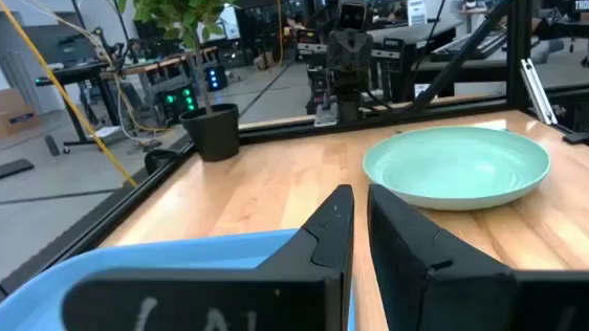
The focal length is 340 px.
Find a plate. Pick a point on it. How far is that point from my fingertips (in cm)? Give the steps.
Where the fingertips would meet: at (358, 205), depth ≈ 11.0 cm
Plate: at (451, 168), depth ≈ 51.2 cm
Forward = object depth − fingertip depth = 51.2 − 11.0 = 40.2 cm
Right of the fingertips ≈ 17.8 cm
Down from the fingertips ≈ 1.4 cm
Total distance = √(forward² + right² + down²) = √(40.2² + 17.8² + 1.4²) = 44.0 cm
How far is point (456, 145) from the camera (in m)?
0.559
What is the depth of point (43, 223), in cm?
241.9
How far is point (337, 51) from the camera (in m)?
0.550
